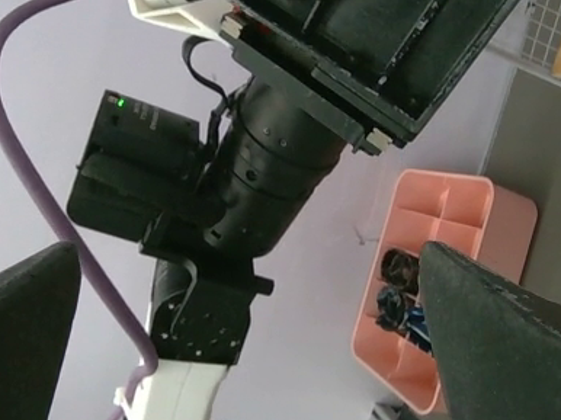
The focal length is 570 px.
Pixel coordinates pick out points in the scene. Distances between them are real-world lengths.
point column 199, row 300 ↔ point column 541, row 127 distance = 62.0 centimeters
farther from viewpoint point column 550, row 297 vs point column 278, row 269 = Point column 278, row 269
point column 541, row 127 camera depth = 76.6 centimeters
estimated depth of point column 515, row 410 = 9.8 centimeters
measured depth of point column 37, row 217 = 76.7 centimeters
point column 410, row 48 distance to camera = 22.0 centimeters
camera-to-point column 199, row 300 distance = 31.5 centimeters
